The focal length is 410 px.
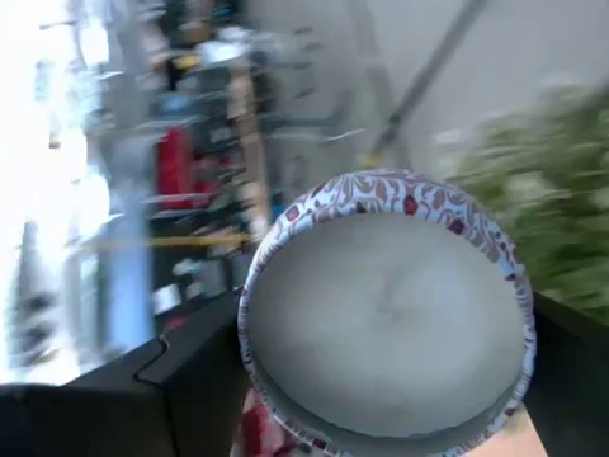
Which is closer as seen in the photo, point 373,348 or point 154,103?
point 373,348

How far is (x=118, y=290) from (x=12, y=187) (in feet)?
3.218

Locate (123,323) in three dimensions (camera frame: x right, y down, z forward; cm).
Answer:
(-126.0, 66.3, 295.4)

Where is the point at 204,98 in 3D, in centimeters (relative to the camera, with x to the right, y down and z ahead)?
(-76.4, -100.5, 323.3)

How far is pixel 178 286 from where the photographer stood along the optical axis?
120.00 inches

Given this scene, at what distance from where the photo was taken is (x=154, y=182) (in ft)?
10.188

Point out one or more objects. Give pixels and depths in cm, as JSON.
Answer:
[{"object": "patterned tin", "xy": [385, 311], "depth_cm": 9.2}]

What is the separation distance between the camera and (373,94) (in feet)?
8.150

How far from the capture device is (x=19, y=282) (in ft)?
9.397

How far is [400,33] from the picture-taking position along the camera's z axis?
214.1cm

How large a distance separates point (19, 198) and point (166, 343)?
3424 mm

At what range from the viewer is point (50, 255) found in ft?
9.621

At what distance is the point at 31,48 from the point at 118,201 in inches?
47.30

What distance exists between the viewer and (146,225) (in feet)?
10.027

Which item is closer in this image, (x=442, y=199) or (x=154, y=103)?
(x=442, y=199)

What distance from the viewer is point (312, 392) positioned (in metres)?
0.099

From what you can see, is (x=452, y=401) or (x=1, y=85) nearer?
(x=452, y=401)

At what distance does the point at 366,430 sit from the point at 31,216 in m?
3.390
